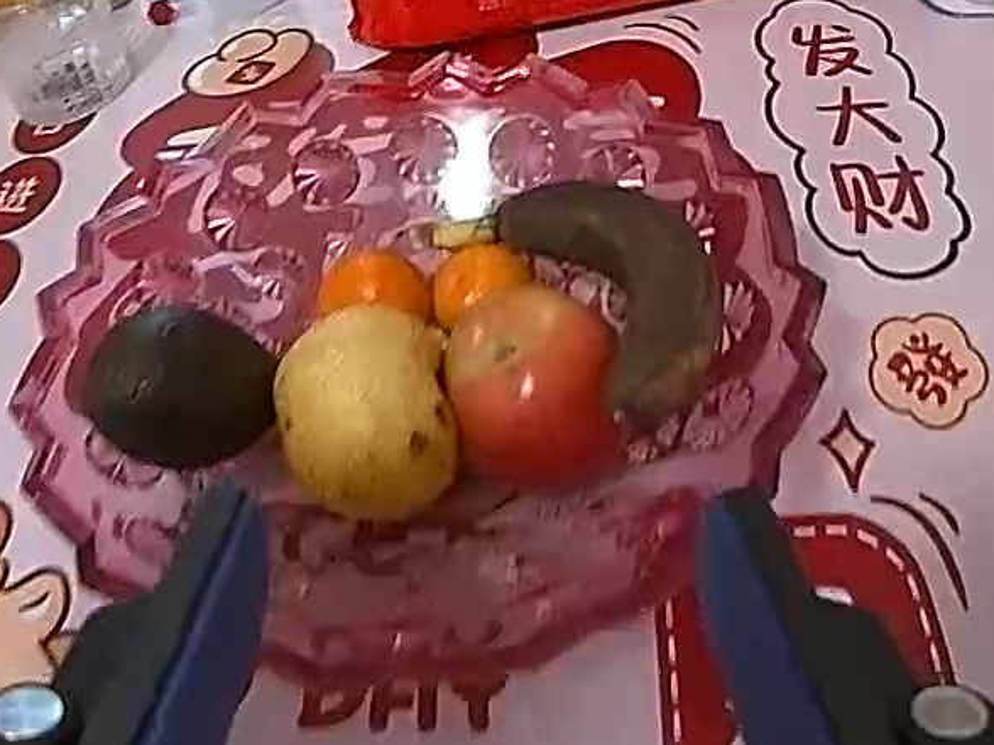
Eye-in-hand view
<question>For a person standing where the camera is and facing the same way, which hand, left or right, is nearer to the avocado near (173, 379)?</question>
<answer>left</answer>
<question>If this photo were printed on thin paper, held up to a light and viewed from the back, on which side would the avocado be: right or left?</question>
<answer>right</answer>
